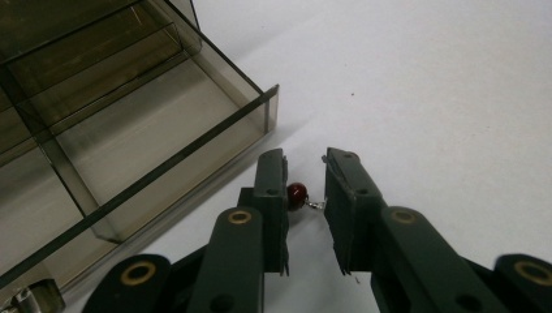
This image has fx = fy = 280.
What distance separates the surface at (20,298) from the camera (inches)?
It's about 3.2 in away.

So how far away from us is the surface at (93,208) in this picture (inches)?
The surface at (93,208) sits about 4.1 in away.

depth of the surface at (529,110)
Answer in inches.
Estimated at 5.6 in.

